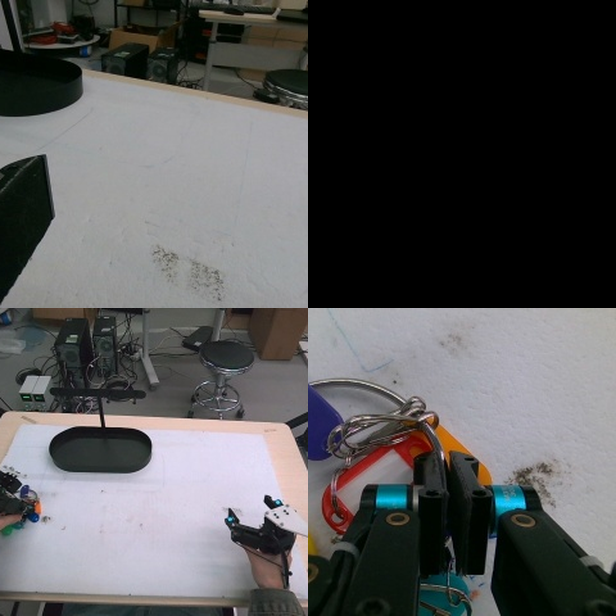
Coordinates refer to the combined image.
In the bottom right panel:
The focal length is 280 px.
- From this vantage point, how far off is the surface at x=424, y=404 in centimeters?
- I'd estimate 10.4 centimeters.
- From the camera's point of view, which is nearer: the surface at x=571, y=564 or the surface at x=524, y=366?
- The surface at x=571, y=564 sits closer.
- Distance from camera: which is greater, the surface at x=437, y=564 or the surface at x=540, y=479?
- the surface at x=540, y=479
